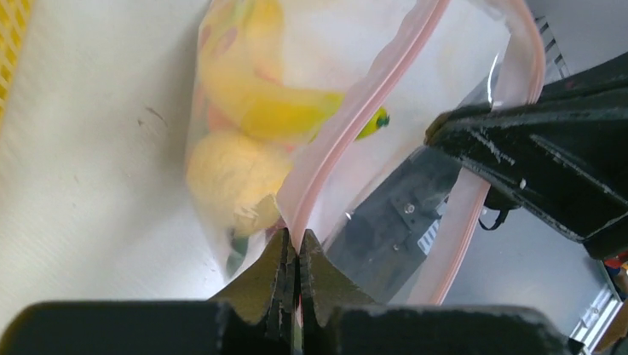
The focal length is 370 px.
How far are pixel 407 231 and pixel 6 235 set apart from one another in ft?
1.454

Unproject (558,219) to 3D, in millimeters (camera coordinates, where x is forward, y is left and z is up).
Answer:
(164, -107, -19)

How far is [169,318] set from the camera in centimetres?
3.1

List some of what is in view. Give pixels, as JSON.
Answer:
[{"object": "banana", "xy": [277, 102]}, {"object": "pink zipper", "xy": [380, 77]}]

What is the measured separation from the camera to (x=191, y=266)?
0.379m

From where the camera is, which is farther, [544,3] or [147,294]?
[544,3]

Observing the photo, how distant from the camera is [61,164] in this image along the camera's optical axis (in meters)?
0.327

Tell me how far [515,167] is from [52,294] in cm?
38.3

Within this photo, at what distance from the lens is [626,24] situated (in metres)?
0.620

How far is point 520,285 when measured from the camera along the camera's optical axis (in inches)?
24.43

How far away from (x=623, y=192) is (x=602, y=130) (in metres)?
0.032

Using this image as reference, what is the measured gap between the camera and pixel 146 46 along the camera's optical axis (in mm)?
355

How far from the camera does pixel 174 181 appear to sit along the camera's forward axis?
370 mm

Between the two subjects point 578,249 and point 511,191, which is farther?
point 578,249

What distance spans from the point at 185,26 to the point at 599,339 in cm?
91.2

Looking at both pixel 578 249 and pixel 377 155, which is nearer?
pixel 377 155

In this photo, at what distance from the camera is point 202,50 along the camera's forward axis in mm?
355

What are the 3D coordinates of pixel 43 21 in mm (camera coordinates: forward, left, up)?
(318, 236, 136)
